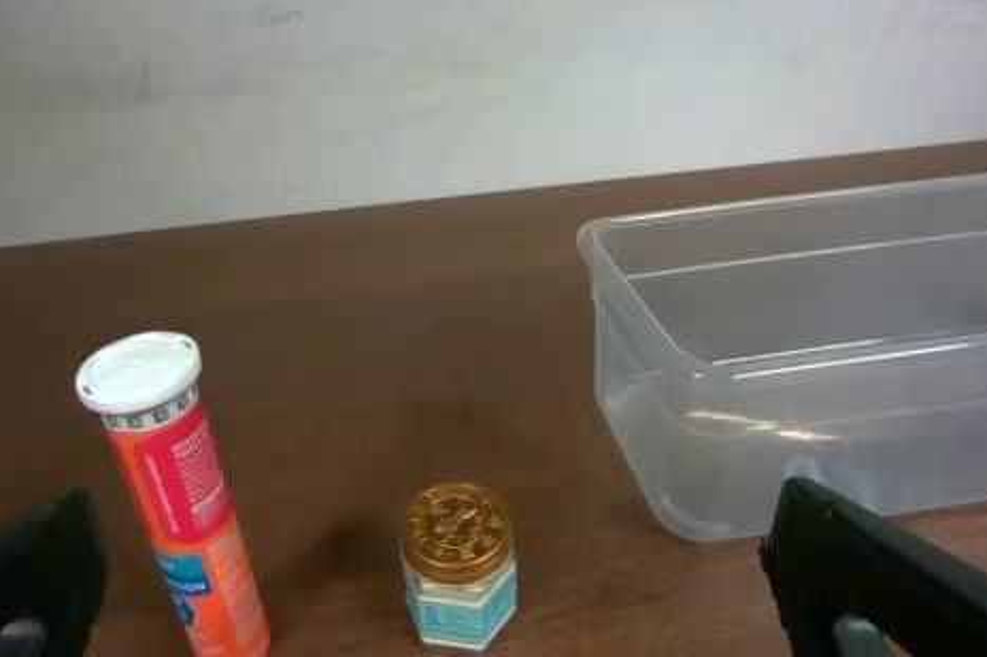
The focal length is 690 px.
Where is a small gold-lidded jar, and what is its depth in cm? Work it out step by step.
Pixel: (456, 528)
Edge pixels: (405, 566), (515, 566)
Apparent size = 515 − 405 = 110 px
Real size ≈ 3.9 cm
Distance from the camera = focal length × real size ÷ apparent size = 690 × 3.9 ÷ 110 = 24.5 cm
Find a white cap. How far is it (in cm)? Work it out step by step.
Pixel: (139, 371)
Edge pixels: (76, 388), (198, 358)
Apparent size = √((198 − 76)² + (388 − 358)²) = 126 px
Real size ≈ 3.3 cm
Distance from the camera = focal length × real size ÷ apparent size = 690 × 3.3 ÷ 126 = 18.1 cm
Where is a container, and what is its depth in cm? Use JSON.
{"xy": [773, 337], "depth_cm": 39.4}
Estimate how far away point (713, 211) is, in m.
0.350
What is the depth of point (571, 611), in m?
0.270
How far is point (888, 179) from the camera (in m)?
0.612
